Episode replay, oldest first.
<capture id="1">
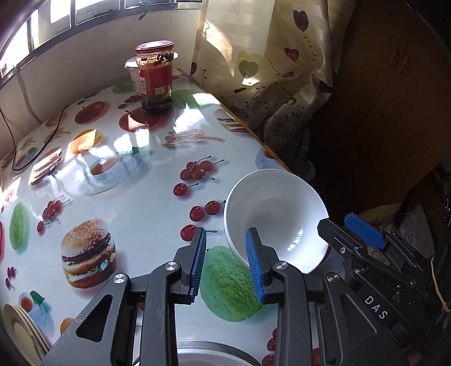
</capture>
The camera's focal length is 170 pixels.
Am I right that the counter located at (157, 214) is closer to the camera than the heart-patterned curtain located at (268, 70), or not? Yep
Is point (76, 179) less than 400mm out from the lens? Yep
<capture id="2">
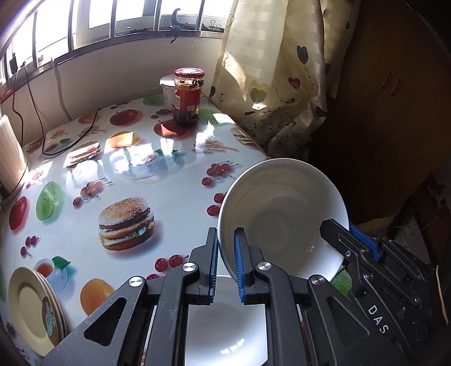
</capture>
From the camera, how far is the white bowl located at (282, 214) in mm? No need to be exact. 159
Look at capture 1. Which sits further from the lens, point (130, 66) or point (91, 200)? point (130, 66)
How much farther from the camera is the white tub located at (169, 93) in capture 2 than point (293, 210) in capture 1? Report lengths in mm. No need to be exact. 194
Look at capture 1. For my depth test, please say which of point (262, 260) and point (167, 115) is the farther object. point (167, 115)
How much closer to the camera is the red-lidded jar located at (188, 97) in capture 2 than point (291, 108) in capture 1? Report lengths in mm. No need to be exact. 82
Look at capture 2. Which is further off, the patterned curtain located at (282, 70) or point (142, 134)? patterned curtain located at (282, 70)
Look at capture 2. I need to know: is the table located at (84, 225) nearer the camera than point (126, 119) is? Yep
